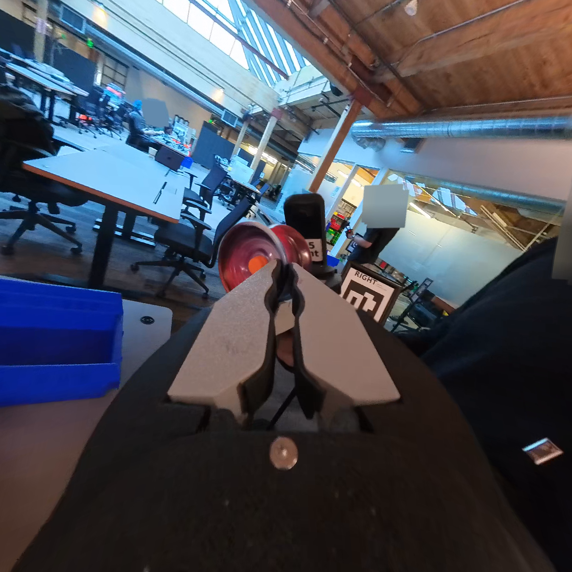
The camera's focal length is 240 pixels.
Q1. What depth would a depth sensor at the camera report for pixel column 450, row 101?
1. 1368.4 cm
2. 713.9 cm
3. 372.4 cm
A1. 3

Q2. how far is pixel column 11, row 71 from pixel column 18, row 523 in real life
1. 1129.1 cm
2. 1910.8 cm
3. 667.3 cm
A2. 3

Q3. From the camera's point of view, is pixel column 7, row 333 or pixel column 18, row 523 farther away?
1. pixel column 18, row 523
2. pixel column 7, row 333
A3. 2

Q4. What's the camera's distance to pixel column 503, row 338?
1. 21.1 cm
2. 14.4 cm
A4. 1

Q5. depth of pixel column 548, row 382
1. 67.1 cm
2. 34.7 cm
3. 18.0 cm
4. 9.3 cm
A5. 3

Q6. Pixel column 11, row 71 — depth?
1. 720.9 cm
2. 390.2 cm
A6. 2

